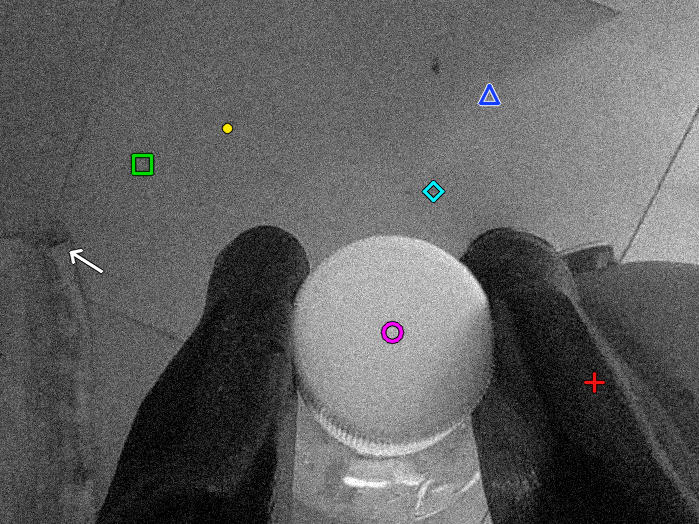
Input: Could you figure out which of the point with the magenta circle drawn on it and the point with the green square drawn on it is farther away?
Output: the point with the green square drawn on it
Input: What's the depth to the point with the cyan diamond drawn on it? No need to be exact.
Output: 0.59 m
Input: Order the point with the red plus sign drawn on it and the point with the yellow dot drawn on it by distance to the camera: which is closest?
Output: the point with the red plus sign drawn on it
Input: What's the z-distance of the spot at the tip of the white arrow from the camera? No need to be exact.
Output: 0.63 m
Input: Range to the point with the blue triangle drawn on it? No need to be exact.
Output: 0.57 m
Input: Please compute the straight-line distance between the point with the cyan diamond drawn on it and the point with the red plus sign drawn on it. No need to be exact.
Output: 0.54 m
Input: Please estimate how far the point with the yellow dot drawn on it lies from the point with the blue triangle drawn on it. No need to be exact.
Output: 0.27 m
